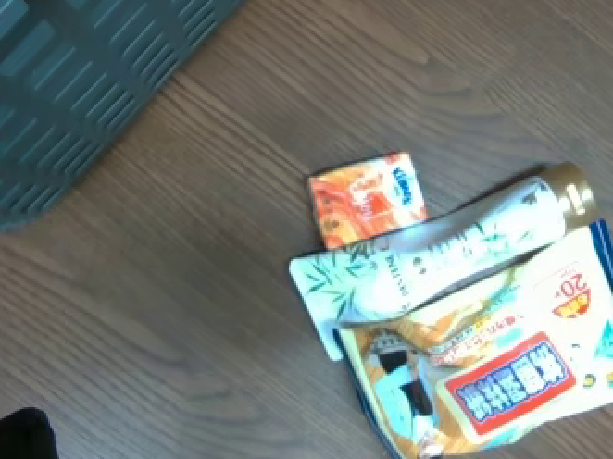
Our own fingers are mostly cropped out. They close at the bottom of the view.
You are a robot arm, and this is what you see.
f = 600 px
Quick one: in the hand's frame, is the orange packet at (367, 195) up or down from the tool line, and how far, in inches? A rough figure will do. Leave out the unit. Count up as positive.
-3

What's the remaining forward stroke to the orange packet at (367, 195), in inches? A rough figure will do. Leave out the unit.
12

